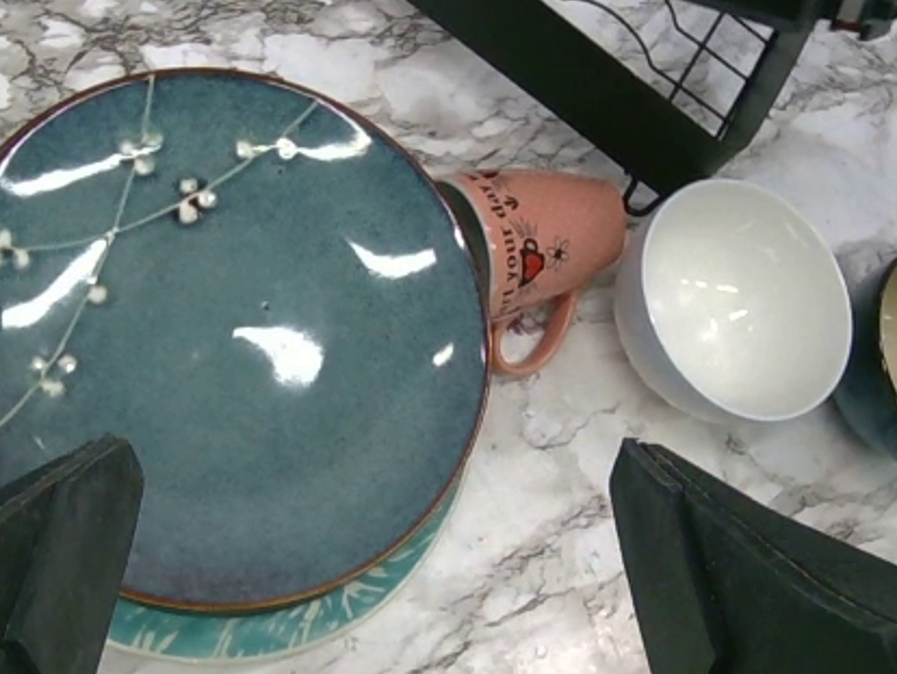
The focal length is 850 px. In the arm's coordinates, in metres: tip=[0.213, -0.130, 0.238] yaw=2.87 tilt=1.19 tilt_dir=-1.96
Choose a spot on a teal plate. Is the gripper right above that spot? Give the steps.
Teal plate: pixel (152, 631)
Where the gripper would land: (246, 544)
Offset right in the picture ≈ -0.031 m
Offset up in the picture ≈ -0.031 m
Picture right, in the arm's axes = (cos(yaw), sin(yaw)) = (cos(2.87), sin(2.87)) = (-0.963, 0.268)
Picture up, in the arm's axes = (-sin(yaw), cos(yaw)) = (-0.268, -0.963)
Move = offset right × picture right + offset up × picture up = -0.031 × (-0.963, 0.268) + (-0.031) × (-0.268, -0.963) = (0.038, 0.022) m
New position = tip + move = (0.213, -0.130) + (0.038, 0.022) = (0.251, -0.108) m
Length of the move = √(0.038² + 0.022²) = 0.044 m
Lined up (within 0.02 m)? 0.044 ≥ 0.02, so no
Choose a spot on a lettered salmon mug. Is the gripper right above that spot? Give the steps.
Lettered salmon mug: pixel (542, 230)
Where the gripper would land: (246, 544)
Offset right in the picture ≈ 0.115 m
Offset up in the picture ≈ 0.134 m
Picture right, in the arm's axes = (cos(yaw), sin(yaw)) = (cos(2.87), sin(2.87)) = (-0.963, 0.268)
Picture up, in the arm's axes = (-sin(yaw), cos(yaw)) = (-0.268, -0.963)
Move = offset right × picture right + offset up × picture up = 0.115 × (-0.963, 0.268) + 0.134 × (-0.268, -0.963) = (-0.147, -0.098) m
New position = tip + move = (0.213, -0.130) + (-0.147, -0.098) = (0.066, -0.228) m
Length of the move = √((-0.147)² + (-0.098)²) = 0.177 m
Lined up (within 0.02 m)? 0.177 ≥ 0.02, so no
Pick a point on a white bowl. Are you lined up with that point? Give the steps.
White bowl: pixel (735, 317)
Where the gripper would land: (246, 544)
Offset right in the picture ≈ 0.252 m
Offset up in the picture ≈ 0.126 m
Picture right, in the arm's axes = (cos(yaw), sin(yaw)) = (cos(2.87), sin(2.87)) = (-0.963, 0.268)
Picture up, in the arm's axes = (-sin(yaw), cos(yaw)) = (-0.268, -0.963)
Move = offset right × picture right + offset up × picture up = 0.252 × (-0.963, 0.268) + 0.126 × (-0.268, -0.963) = (-0.276, -0.054) m
New position = tip + move = (0.213, -0.130) + (-0.276, -0.054) = (-0.063, -0.184) m
Length of the move = √((-0.276)² + (-0.054)²) = 0.281 m
Lined up (within 0.02 m)? 0.281 ≥ 0.02, so no
